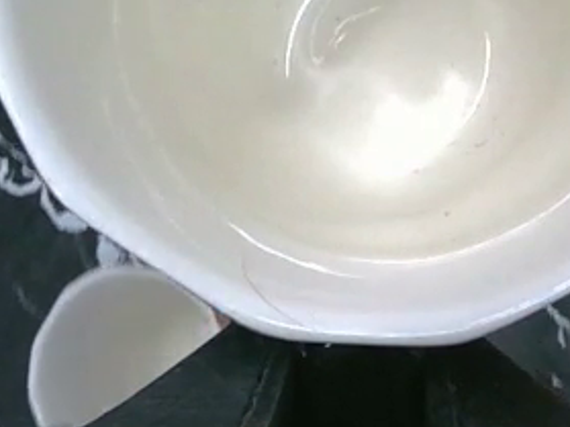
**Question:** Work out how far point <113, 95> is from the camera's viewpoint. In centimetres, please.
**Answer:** Its depth is about 9.8 cm.

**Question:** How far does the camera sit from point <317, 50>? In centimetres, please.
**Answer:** Looks like 11.7 cm.

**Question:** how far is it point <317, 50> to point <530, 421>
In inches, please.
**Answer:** Just about 2.4 in.

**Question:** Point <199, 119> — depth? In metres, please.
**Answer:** 0.105 m, roughly.

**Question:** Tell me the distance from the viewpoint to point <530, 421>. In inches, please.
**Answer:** Maybe 2.9 in.

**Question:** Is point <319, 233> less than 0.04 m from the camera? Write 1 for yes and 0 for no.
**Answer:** 0

